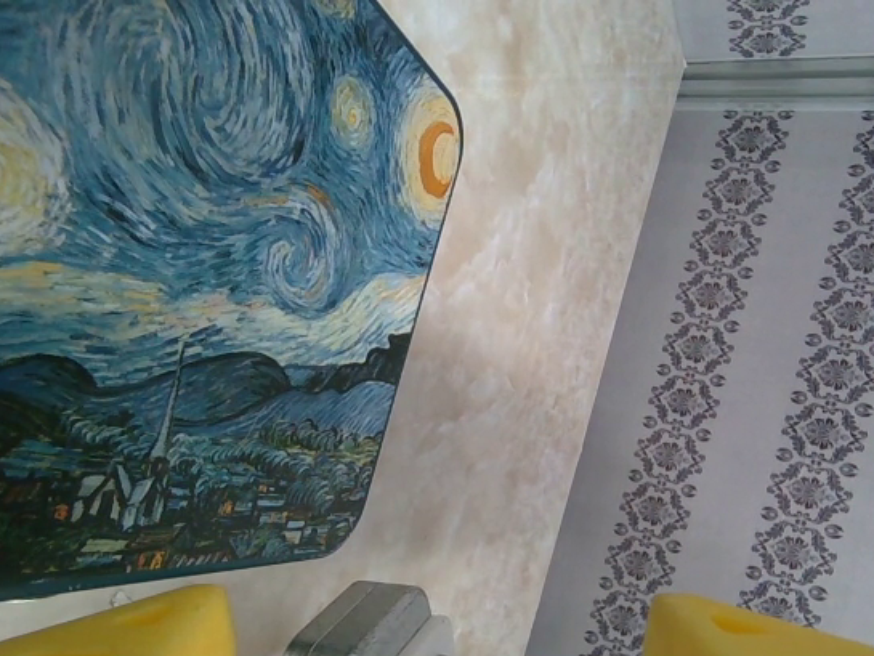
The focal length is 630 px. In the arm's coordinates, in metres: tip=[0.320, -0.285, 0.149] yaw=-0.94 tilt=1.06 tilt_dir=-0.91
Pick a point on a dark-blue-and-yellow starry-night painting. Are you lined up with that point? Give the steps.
Dark-blue-and-yellow starry-night painting: at (191, 193)
Going straight down, the gripper lands at: (173, 506)
Error right in the picture ≈ 0.014 m
Error up in the picture ≈ 0.057 m
Picture right, in the arm's axes = (cos(yaw), sin(yaw)) = (cos(-0.94), sin(-0.94)) = (0.590, -0.808)
Picture up, in the arm's axes = (-sin(yaw), cos(yaw)) = (0.808, 0.590)
Move = error right × picture right + error up × picture up = 0.014 × (0.590, -0.808) + 0.057 × (0.808, 0.590) = (0.054, 0.022) m
New position = tip + move = (0.320, -0.285) + (0.054, 0.022) = (0.374, -0.263) m
Length of the move = √(0.054² + 0.022²) = 0.058 m
Lined up (within 0.02 m)? 0.058 ≥ 0.02, so no
